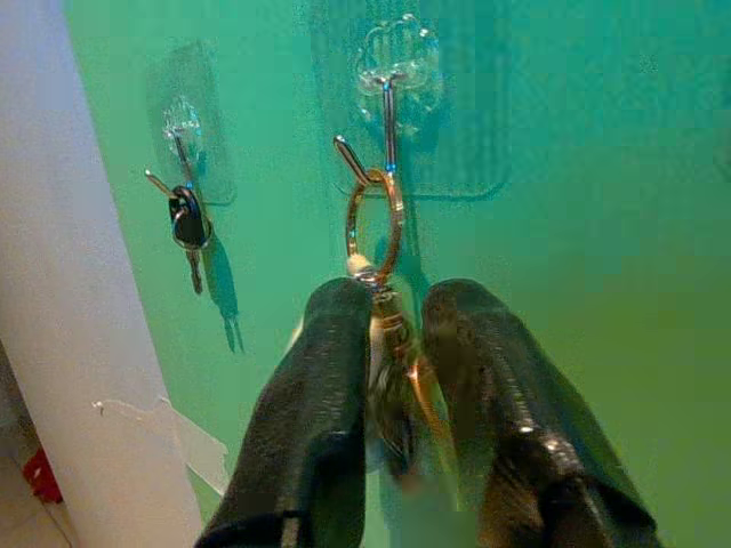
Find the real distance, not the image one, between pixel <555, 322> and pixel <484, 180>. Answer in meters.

0.033 meters

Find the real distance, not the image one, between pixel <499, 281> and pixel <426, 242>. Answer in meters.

0.020 meters

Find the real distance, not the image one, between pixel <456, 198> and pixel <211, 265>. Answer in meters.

0.118 meters

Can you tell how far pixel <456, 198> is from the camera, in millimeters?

105 millimeters

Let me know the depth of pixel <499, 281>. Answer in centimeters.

10.3 centimeters

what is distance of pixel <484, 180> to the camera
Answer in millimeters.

100 millimeters

